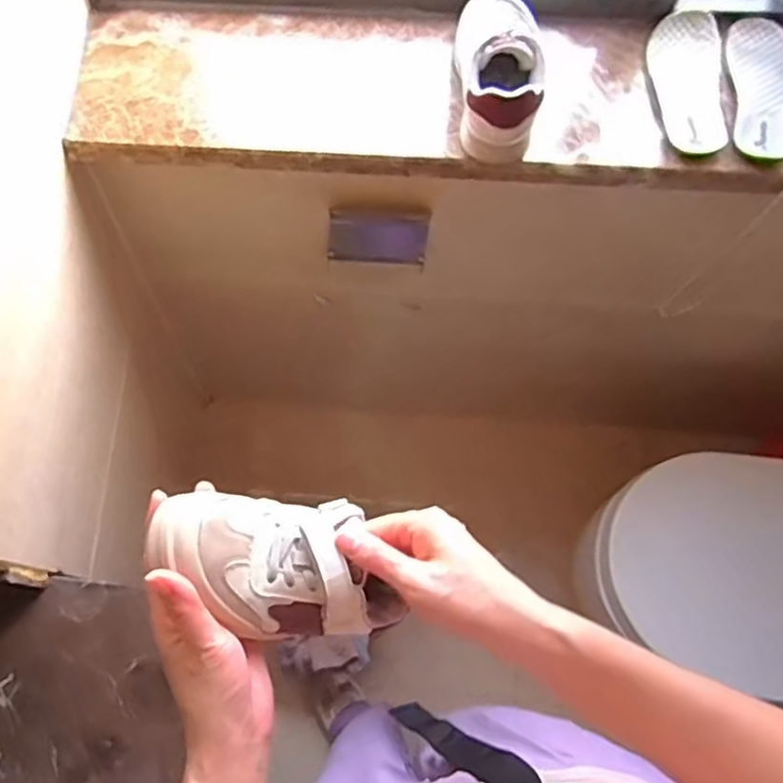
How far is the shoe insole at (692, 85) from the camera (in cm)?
68.2
